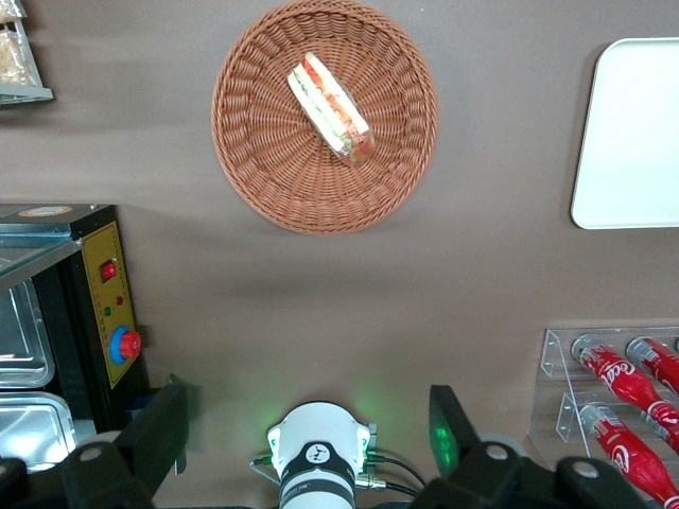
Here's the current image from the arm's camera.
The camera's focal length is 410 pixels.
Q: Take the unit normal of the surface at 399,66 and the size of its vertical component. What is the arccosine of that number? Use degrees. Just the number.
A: 62
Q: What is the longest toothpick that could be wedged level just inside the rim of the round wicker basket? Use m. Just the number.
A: 0.274
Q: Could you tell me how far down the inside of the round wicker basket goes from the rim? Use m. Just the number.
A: 0.047
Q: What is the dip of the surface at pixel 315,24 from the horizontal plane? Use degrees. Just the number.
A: 62
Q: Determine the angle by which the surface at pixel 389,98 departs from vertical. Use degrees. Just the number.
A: 87
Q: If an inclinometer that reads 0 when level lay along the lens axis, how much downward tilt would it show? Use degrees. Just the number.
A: 70
